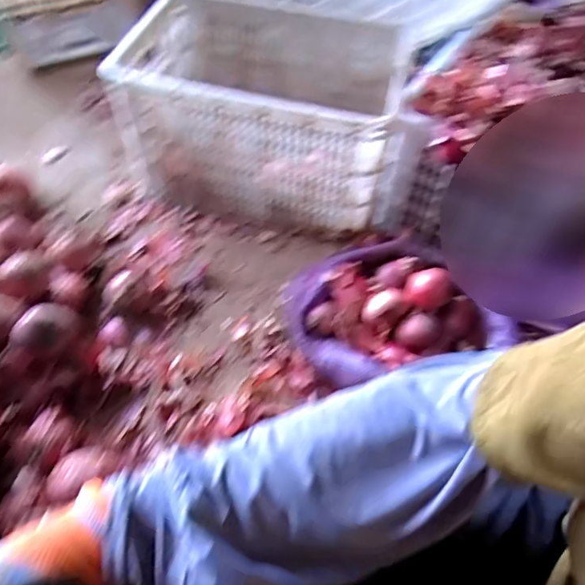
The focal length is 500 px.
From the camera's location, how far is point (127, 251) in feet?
3.433

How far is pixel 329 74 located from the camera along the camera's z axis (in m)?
1.199

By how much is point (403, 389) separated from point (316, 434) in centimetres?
5.8

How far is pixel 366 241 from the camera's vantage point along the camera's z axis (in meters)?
1.028

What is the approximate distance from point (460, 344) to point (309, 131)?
45.5 centimetres

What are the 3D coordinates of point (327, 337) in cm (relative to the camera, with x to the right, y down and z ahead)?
(6.0, 7.8, 84.4)

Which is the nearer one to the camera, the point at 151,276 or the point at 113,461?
the point at 113,461

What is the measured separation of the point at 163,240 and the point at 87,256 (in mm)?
154

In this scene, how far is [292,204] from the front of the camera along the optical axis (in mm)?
1053

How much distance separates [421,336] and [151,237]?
60.3 cm

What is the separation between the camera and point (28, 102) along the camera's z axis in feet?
4.840

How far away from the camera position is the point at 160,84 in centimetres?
90.7

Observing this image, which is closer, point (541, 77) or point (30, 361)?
point (30, 361)

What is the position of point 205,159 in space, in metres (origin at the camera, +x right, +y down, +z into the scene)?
(-0.177, -0.269, 1.024)

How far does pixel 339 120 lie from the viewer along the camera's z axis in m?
0.857

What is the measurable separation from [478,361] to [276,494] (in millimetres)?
140

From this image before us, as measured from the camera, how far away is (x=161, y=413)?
799 millimetres

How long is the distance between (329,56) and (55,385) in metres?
0.907

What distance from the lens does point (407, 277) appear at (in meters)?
0.841

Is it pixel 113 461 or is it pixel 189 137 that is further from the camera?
pixel 189 137

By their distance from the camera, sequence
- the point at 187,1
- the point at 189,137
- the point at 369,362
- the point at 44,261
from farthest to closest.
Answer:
1. the point at 187,1
2. the point at 189,137
3. the point at 44,261
4. the point at 369,362

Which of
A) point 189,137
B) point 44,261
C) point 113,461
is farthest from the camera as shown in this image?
point 189,137

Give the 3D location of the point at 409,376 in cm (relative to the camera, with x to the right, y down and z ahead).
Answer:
(7.3, 5.2, 30.4)
